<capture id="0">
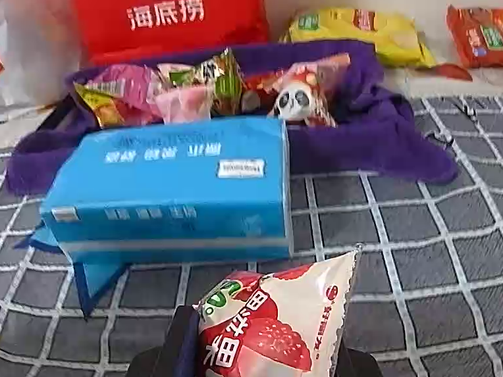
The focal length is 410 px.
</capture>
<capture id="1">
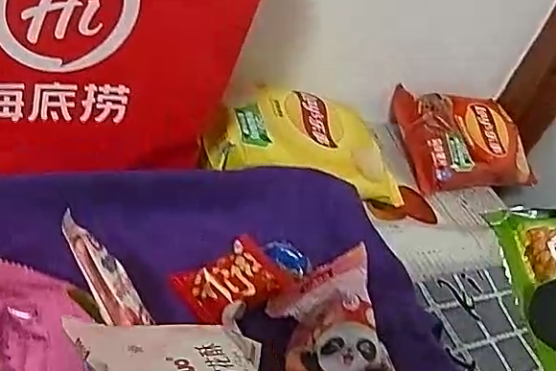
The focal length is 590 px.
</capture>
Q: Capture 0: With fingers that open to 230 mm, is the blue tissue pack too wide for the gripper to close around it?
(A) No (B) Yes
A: A
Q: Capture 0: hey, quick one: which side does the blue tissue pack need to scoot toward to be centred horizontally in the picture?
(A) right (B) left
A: A
